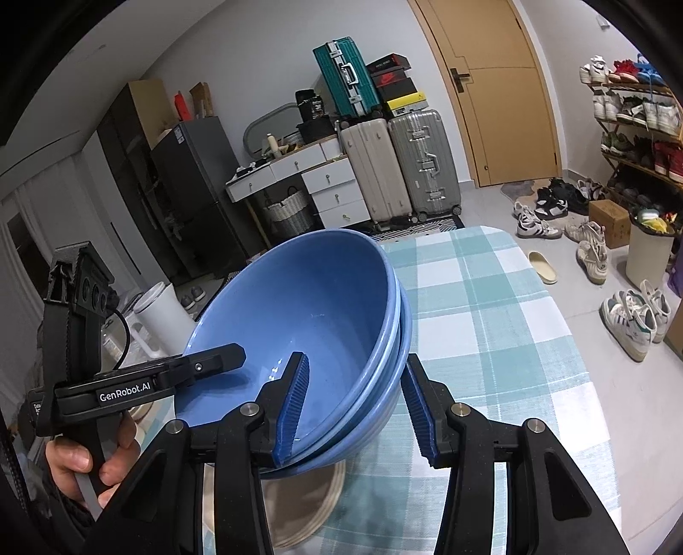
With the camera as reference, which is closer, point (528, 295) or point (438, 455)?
point (438, 455)

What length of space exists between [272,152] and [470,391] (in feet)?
6.355

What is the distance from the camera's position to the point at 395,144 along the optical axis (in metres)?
1.470

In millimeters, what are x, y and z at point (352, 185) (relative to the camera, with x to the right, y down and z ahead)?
(-8, -751, 1679)

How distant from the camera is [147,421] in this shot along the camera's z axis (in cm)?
36.5

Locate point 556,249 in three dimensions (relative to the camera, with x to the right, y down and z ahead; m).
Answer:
(1.005, -0.224, 0.999)

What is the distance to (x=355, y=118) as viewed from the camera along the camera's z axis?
144.2cm

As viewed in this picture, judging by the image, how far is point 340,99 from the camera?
1349mm

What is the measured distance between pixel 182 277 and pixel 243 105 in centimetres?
201.1

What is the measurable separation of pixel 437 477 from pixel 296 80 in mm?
2469

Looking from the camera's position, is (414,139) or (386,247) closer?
(386,247)

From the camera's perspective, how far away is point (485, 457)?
53mm

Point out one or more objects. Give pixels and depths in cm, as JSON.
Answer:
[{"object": "pale tiled floor", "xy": [568, 265], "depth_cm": 89.0}]

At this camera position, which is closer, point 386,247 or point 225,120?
point 386,247

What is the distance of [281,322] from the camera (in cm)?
21.8

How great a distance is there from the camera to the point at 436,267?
0.459 m

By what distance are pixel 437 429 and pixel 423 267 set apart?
0.428 meters

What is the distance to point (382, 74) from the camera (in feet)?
4.239
